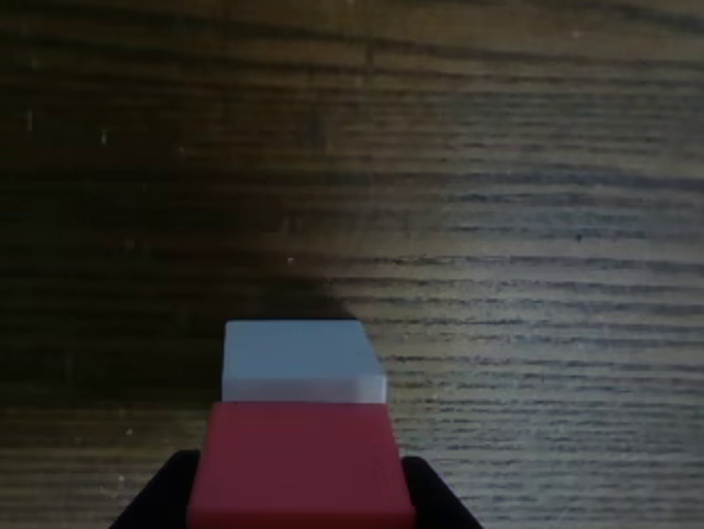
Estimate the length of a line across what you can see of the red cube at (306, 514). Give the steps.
True size ≈ 2.5 cm
Edge pixels: (188, 514), (412, 514)
Apparent size = 412 − 188 = 224 px
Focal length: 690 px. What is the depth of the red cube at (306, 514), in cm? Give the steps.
Distance from the camera = focal length × true size ÷ apparent size = 690 × 2.5 ÷ 224 = 7.7 cm
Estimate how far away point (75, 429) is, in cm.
13.4
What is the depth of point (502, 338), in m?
0.136
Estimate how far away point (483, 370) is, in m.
0.138
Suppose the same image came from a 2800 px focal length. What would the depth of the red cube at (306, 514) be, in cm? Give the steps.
Distance from the camera = focal length × true size ÷ apparent size = 2800 × 2.5 ÷ 224 = 31.2 cm
